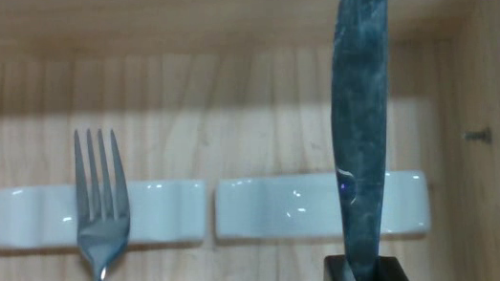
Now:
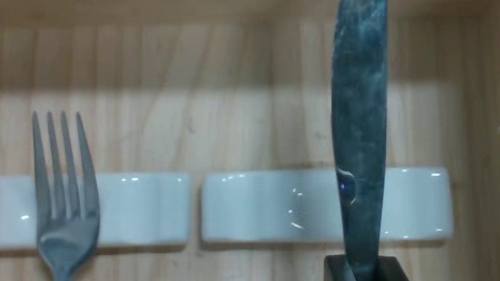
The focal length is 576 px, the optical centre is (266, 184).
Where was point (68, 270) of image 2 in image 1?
[104, 264]
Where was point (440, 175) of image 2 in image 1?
[419, 177]
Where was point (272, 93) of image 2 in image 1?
[274, 110]
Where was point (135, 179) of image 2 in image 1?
[159, 186]
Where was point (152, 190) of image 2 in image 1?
[173, 195]
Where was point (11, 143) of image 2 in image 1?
[54, 158]
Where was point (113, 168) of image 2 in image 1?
[140, 177]
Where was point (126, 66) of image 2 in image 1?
[149, 90]
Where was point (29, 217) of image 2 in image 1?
[70, 219]
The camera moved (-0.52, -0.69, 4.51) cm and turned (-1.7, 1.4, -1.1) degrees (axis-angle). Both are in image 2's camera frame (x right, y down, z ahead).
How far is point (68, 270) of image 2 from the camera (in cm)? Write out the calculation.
Match in image 1: (104, 264)
Lens distortion: small
Corrected for the turn = (104, 264) rotated by (1.7, -1.4, 1.1) degrees = (88, 244)
Disparity in y = 244 - 270 = -26 px
Pixels from centre = 244 - 184 = 60 px
Depth = (focal length * move down - pixels from centre * move ahead) / disparity = (576 * (-0.69) - 60 * 4.51) / (-26) = (-397.44 - 270.6) / (-26) = -668.04 / (-26) = 25.7 cm
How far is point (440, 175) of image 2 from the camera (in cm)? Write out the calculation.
Match in image 1: (419, 177)
Lens distortion: small
Corrected for the turn = (419, 177) rotated by (1.7, -1.4, 1.1) degrees = (404, 163)
Disparity in x = 404 - 440 = -36 px
Pixels from centre = 404 - 266 = 138 px
Depth = (focal length * move right - pixels from centre * move ahead) / disparity = (576 * (-0.52) - 138 * 4.51) / (-36) = (-299.52 - 622.38) / (-36) = -921.9 / (-36) = 25.6 cm
